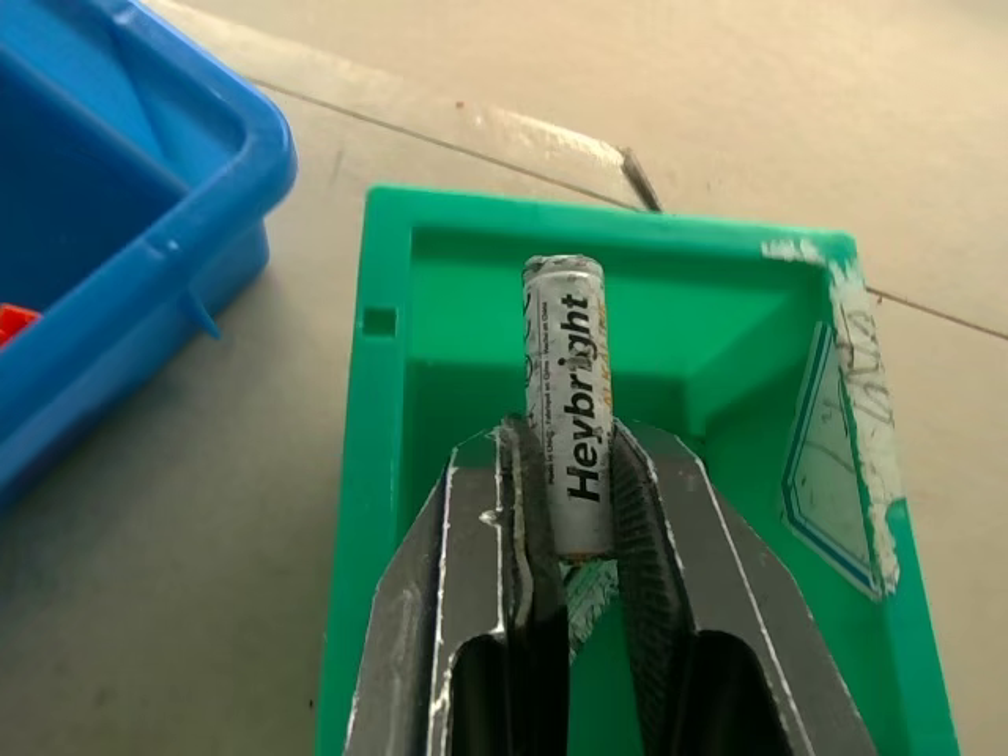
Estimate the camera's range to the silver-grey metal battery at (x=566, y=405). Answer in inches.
3.6 in.

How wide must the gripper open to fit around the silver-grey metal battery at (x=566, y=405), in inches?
0.5 in.

